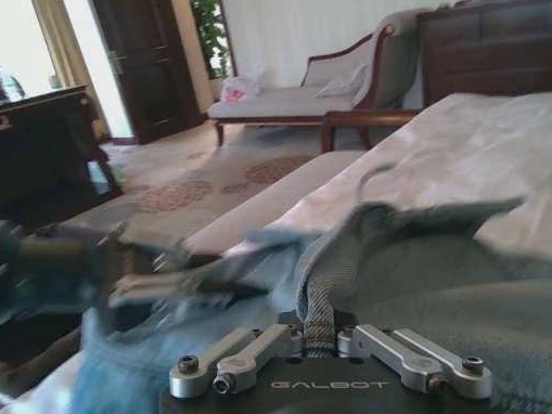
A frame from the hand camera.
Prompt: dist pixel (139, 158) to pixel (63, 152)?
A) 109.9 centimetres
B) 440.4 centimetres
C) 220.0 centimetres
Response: A

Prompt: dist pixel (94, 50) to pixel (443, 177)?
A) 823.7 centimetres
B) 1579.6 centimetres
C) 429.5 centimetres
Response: C

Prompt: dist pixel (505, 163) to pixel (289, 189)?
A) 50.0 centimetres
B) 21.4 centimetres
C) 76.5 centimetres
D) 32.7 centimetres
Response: C

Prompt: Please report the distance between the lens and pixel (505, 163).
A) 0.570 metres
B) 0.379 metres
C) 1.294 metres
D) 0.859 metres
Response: D

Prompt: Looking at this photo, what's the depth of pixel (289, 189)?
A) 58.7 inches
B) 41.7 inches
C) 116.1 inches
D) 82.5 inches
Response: A

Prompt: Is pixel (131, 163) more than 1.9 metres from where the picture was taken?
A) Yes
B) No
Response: A

